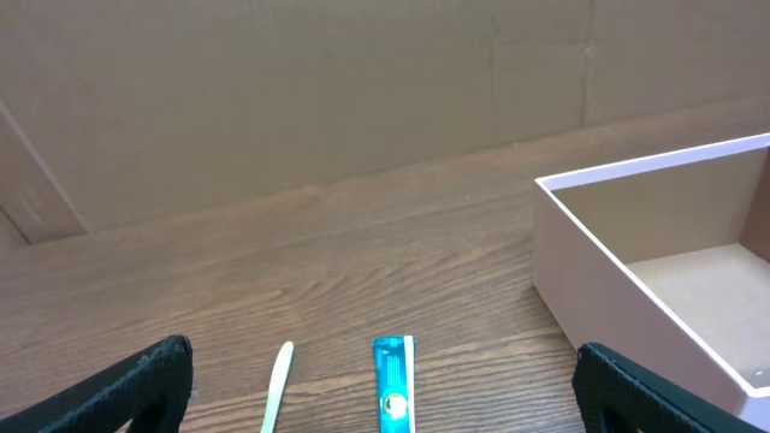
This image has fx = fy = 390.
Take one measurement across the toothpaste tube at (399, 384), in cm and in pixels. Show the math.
Actual size ≈ 2.4 cm
Opposite edges: (378, 384), (413, 384)
Apparent size = 413 − 378 = 35 px
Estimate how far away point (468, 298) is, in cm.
34.2
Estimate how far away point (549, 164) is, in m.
0.532
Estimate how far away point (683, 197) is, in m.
0.311
